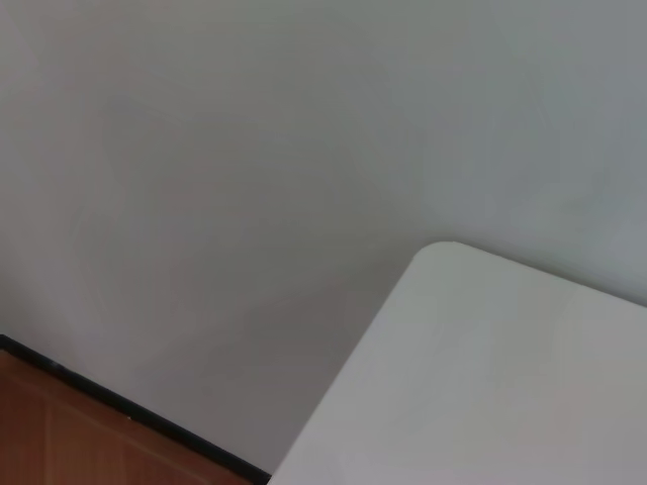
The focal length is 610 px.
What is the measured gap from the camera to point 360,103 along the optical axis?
42.8 centimetres

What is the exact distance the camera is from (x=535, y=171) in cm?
40.2

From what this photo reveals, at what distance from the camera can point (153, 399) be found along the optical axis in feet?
3.594

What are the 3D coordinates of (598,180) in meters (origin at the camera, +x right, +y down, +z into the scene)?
(0.175, -0.040, 0.387)

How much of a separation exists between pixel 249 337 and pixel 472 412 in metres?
0.421

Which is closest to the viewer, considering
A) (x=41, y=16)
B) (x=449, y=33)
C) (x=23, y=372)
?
(x=449, y=33)

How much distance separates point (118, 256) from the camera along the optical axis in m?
0.757

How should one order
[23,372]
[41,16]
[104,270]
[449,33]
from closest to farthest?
[449,33]
[41,16]
[104,270]
[23,372]

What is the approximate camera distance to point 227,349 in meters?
0.801

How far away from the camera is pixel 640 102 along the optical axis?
342 mm

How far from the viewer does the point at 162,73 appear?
0.495 m

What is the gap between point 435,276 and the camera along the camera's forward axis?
44.2 cm

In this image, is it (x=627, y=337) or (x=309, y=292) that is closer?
(x=627, y=337)

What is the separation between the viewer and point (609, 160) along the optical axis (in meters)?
0.374

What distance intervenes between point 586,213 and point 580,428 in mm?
139

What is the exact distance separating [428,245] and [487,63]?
168mm

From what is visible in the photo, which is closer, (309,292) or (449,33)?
(449,33)

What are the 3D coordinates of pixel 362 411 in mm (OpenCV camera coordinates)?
(27, 99, 368)

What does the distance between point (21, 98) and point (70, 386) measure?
799 millimetres

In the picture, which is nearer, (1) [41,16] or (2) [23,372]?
(1) [41,16]

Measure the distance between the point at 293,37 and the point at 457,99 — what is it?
0.117 m

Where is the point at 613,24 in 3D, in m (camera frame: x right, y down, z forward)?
(0.153, -0.114, 0.320)

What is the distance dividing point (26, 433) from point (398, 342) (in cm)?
103.8
